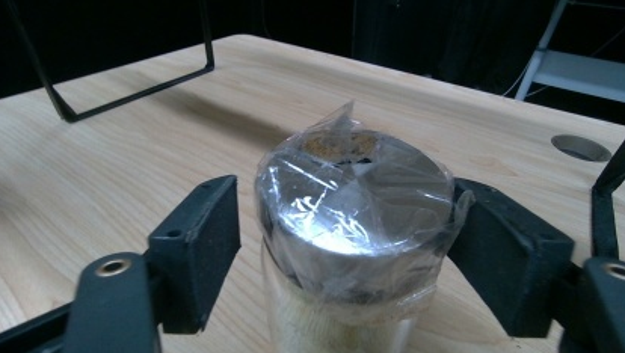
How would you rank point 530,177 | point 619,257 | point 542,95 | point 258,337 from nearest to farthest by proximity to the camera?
point 258,337 → point 619,257 → point 530,177 → point 542,95

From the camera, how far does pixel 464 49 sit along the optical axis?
181.5cm

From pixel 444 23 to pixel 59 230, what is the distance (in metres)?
2.05

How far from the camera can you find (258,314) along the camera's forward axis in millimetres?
173

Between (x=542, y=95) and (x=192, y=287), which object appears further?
(x=542, y=95)

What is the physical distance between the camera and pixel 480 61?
1.79 meters

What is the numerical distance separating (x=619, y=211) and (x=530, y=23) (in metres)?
1.76

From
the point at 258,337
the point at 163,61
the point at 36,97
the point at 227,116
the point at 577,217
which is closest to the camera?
the point at 258,337

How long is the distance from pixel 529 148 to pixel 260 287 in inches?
11.05

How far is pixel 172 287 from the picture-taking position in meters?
0.07

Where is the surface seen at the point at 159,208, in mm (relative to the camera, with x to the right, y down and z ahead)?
(-110, 23, 235)

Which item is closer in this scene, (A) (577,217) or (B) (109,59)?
(A) (577,217)

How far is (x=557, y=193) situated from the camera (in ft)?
0.84

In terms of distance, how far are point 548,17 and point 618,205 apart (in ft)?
5.71

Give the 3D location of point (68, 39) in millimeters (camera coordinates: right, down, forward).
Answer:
(-658, -369, 876)

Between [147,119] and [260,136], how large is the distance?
124 mm

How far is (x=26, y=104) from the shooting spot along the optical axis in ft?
1.18

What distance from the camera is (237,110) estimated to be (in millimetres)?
359

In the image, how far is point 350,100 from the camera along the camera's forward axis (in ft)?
1.26

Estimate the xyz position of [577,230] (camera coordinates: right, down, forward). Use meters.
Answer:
(0.185, 0.037, 0.226)

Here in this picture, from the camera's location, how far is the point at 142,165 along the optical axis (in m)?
0.28

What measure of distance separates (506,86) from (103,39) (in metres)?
1.85

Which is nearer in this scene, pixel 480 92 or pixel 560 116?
pixel 560 116
